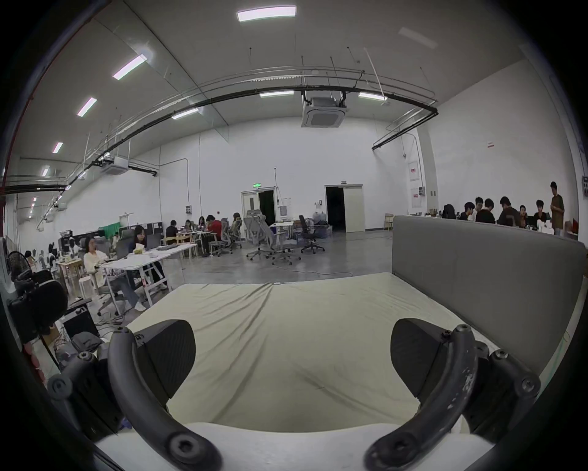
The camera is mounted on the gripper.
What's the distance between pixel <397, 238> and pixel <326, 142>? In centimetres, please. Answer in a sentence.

Between pixel <397, 238> and pixel <326, 142>, the distance is 671.9 centimetres.

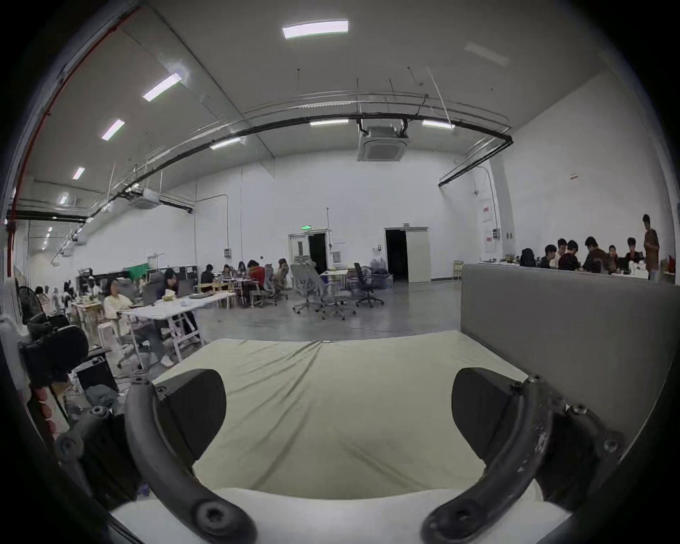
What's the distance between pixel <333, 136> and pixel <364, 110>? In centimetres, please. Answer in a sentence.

Between pixel <333, 136> and pixel <364, 110>, the distance is 183.9 centimetres.

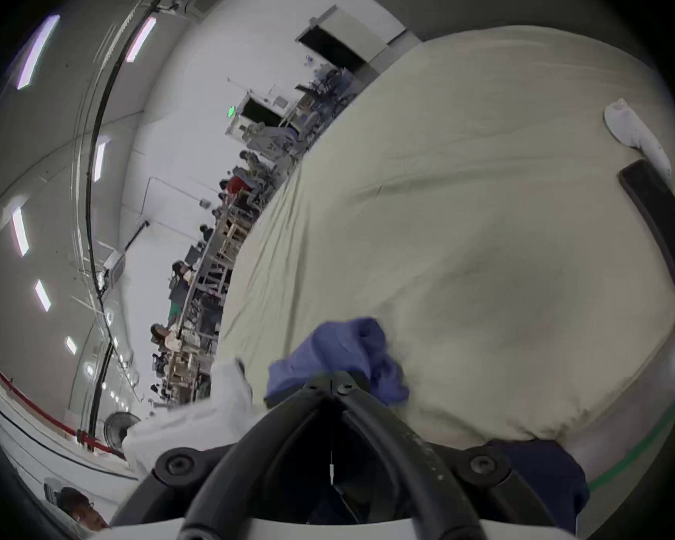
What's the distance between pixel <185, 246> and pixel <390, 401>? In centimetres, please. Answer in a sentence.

Between pixel <185, 246> and pixel <390, 401>, the distance is 1017.1 centimetres.

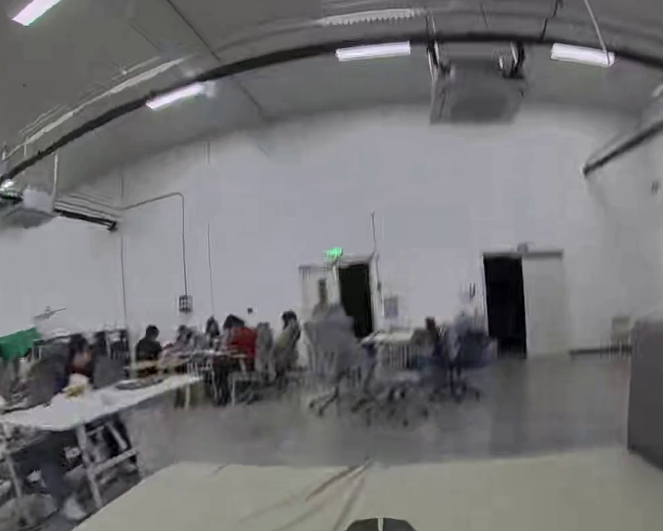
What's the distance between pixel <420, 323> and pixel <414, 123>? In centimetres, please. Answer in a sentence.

Between pixel <420, 323> and pixel <414, 123>, the distance is 401.6 centimetres.

